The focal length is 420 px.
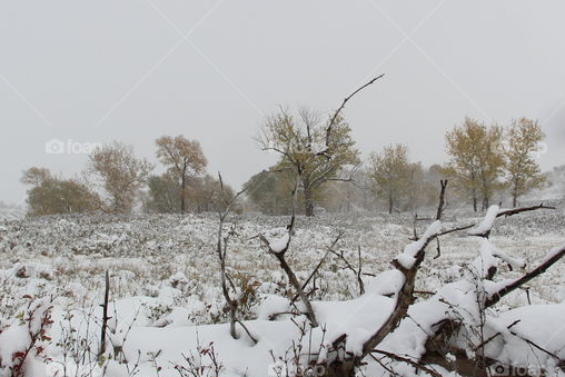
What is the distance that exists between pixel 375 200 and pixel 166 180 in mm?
26482

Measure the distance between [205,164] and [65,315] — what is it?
142 feet

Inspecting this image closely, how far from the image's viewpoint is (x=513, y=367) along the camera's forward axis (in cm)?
263

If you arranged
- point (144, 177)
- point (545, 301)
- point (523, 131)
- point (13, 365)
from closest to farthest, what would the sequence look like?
point (13, 365)
point (545, 301)
point (523, 131)
point (144, 177)

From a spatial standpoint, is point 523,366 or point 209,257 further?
point 209,257

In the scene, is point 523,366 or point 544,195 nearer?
point 523,366

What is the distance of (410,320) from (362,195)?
222ft

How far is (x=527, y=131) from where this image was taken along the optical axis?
39.4 m

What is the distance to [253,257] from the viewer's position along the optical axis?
12.7 metres

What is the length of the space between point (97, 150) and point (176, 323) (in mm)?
45468

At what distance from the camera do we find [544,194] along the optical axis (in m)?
61.2

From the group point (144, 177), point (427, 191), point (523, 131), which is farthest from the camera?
point (427, 191)

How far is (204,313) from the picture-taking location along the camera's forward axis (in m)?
5.58

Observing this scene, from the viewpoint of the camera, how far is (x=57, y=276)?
8.29 metres

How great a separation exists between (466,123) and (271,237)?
32.1m

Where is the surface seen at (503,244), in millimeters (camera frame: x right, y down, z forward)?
(8519, 2127, 16488)

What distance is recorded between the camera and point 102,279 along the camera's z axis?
27.7ft

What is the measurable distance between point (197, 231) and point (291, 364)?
16252 millimetres

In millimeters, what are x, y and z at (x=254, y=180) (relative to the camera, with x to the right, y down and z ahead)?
(-235, -67, 3449)

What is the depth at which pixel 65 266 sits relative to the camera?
983 cm

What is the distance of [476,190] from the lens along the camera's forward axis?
132 ft

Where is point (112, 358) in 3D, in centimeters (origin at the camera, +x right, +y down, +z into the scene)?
(-142, 142, 355)

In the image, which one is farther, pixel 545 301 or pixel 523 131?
pixel 523 131
